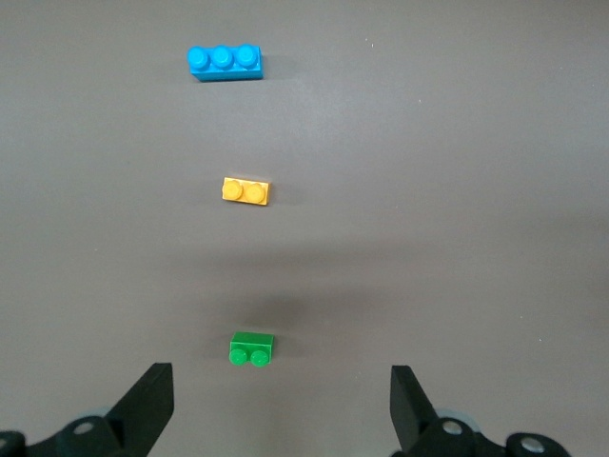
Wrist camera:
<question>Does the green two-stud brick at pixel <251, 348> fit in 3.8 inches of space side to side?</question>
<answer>yep</answer>
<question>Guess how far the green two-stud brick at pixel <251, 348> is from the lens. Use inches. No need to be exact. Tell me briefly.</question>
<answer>22 inches from the camera.</answer>
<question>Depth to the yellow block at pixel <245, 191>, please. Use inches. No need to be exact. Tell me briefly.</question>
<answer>Somewhere near 20 inches.</answer>
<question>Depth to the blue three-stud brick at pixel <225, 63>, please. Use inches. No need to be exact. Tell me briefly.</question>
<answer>Somewhere near 19 inches.</answer>
